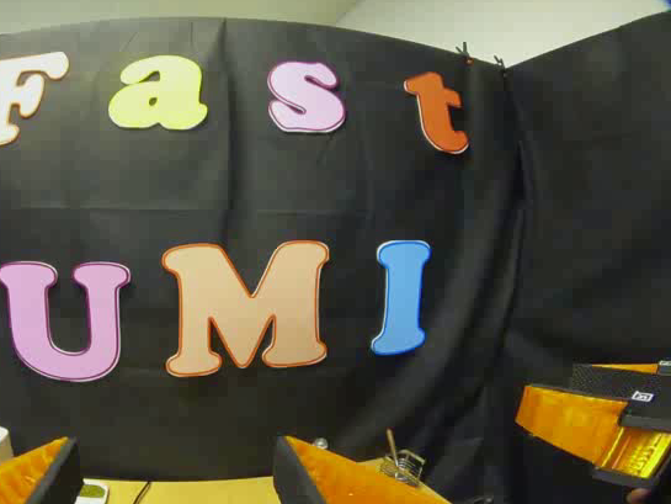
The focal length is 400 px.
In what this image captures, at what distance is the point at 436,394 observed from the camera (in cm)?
92.9

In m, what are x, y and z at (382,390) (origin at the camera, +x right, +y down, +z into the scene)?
(0.131, 0.353, 0.875)

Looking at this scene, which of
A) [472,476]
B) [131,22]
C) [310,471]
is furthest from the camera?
[472,476]

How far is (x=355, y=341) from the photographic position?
856 millimetres

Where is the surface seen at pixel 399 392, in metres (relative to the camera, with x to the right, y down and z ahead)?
(0.175, 0.362, 0.881)

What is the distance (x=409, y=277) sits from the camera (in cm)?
90.8

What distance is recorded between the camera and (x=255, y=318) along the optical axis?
76.7 cm

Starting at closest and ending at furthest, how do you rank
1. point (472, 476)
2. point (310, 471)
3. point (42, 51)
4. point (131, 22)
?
point (310, 471)
point (42, 51)
point (131, 22)
point (472, 476)

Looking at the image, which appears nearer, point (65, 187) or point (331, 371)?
point (65, 187)

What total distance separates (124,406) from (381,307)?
0.603m

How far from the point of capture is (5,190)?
0.597 meters

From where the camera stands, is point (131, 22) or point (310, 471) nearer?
point (310, 471)

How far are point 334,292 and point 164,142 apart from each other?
511 mm

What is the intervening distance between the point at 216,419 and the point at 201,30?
1038 millimetres

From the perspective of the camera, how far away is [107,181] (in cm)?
68.6

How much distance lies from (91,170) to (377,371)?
31.67 inches

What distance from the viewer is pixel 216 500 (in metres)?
0.654

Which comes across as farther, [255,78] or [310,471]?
[255,78]

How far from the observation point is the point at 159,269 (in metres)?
0.709

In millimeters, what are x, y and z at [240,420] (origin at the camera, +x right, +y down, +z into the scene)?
(-175, 404, 745)

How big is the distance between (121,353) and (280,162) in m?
0.564

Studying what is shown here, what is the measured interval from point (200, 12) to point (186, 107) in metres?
1.594

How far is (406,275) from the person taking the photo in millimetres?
906
